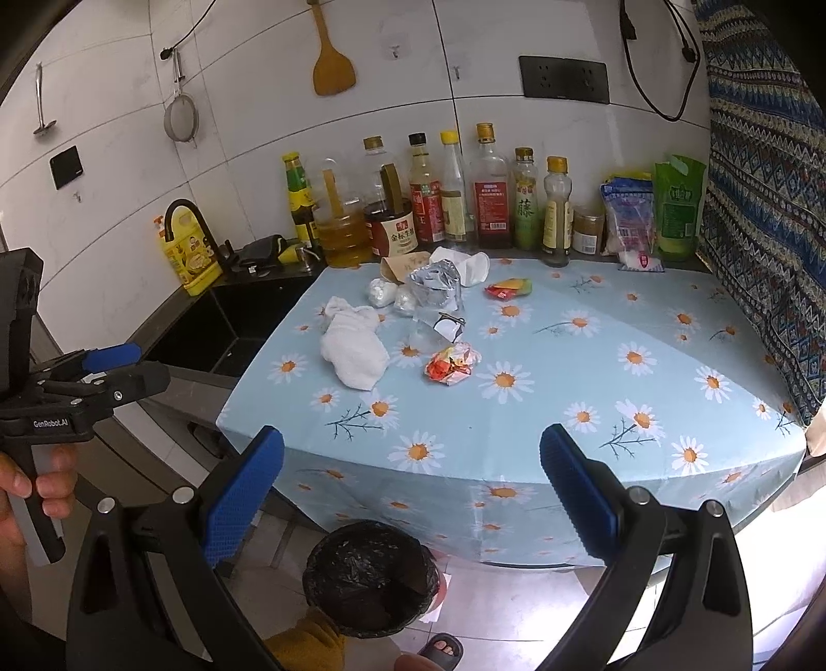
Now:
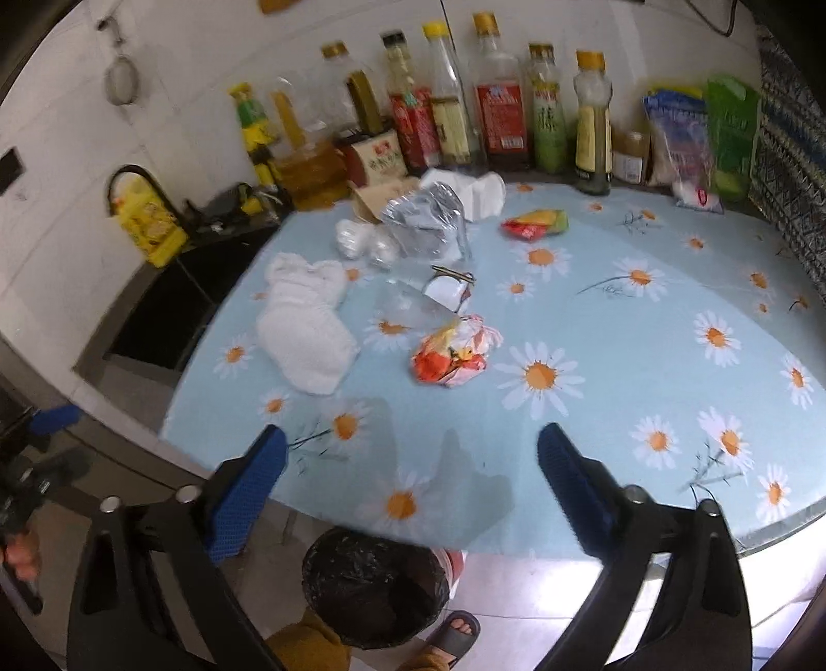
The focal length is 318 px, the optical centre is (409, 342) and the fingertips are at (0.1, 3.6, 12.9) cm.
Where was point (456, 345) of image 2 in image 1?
[453, 356]
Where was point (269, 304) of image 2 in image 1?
[329, 329]
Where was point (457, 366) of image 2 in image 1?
[454, 370]
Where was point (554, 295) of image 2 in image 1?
[517, 334]
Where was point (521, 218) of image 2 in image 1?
[499, 284]
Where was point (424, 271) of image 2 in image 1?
[434, 316]
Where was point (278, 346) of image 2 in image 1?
[337, 355]
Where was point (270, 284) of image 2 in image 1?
[329, 316]
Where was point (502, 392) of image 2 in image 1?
[480, 388]
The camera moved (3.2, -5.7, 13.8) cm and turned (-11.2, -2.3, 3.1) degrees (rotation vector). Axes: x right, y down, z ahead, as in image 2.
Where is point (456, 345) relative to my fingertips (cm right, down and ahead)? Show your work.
Same point in image 1: (453, 356)
Lens distortion: small
Corrected for the turn = (453, 356) rotated by (11.2, 2.3, -3.1) degrees = (466, 291)
Shift in y = 291 - 345 = -54 px
Pixels from centre = 291 - 342 = -51 px
Depth = (focal length * move down - pixels from centre * move ahead) / shift = (318 * (-5.7) - (-51) * 13.8) / (-54) = (-1812.6 - (-703.8)) / (-54) = -1108.8 / (-54) = 20.5 cm
Right of the camera = (x - centre x) * depth / focal length = (456 - 409) * 20.5 / 318 = 3.0 cm
Down from the camera = (y - centre y) * depth / focal length = (345 - 342) * 20.5 / 318 = 0.2 cm
From the fingertips = (right, down, depth) - fingertips = (3.0, 0.2, 20.5) - (0.1, 3.6, 12.9) = (2.9, -3.4, 7.6) cm
If I closed now, would that point be between the fingertips? no
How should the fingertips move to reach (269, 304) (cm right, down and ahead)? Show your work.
Same point in image 1: (329, 329)
Lens distortion: too large to triangulate
Estimated depth ~ 24.2 cm
Right of the camera ~ -11.5 cm
Down from the camera ~ -3.1 cm
From the fingertips = (right, down, depth) - fingertips = (-11.5, -3.1, 24.2) - (0.1, 3.6, 12.9) = (-11.6, -6.7, 11.3) cm
If I closed now, would that point be between the fingertips? no
